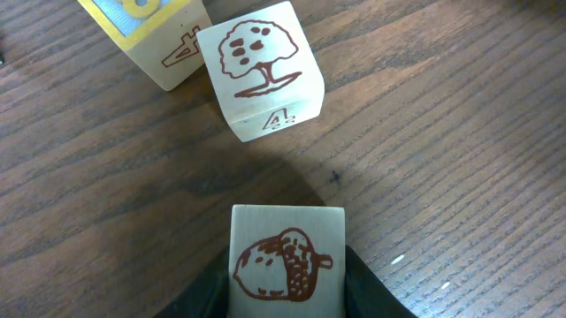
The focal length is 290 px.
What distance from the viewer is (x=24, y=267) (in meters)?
0.10

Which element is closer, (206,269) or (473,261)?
(206,269)

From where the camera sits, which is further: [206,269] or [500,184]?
[500,184]

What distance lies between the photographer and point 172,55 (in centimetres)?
10.1

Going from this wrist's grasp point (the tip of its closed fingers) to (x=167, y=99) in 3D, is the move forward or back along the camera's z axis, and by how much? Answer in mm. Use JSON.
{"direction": "forward", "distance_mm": 20}

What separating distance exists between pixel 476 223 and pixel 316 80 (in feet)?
0.26

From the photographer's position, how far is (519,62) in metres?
0.11

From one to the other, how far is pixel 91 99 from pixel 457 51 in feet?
0.50

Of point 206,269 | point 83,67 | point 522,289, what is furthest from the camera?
point 83,67

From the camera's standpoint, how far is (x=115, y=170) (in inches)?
4.34

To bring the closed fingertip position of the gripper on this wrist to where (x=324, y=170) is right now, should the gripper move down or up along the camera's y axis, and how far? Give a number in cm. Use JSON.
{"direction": "up", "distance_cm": 3.0}

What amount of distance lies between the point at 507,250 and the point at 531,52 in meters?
0.08

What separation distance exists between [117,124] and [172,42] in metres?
0.04

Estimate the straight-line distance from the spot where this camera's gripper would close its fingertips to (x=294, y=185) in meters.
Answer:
0.03

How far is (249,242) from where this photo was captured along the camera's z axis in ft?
0.24

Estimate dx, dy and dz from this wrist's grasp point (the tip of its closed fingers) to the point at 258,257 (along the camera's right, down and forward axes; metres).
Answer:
(-0.006, -0.008, -0.021)

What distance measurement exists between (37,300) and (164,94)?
88 millimetres

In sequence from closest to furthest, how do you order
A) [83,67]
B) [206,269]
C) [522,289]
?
[206,269]
[522,289]
[83,67]

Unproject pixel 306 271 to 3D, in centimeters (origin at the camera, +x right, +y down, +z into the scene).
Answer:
(0.5, 2.9, 7.4)

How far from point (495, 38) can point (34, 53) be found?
19.4 centimetres

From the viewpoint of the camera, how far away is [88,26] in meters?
0.12

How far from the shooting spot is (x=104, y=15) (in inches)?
3.51

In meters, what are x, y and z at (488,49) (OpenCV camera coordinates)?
(0.083, -0.045, 0.116)

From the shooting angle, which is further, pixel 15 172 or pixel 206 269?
pixel 15 172

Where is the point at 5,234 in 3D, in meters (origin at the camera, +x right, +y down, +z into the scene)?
(-0.105, 0.028, 0.107)

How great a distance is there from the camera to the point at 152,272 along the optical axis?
0.10 metres

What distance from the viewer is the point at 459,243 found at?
101 mm
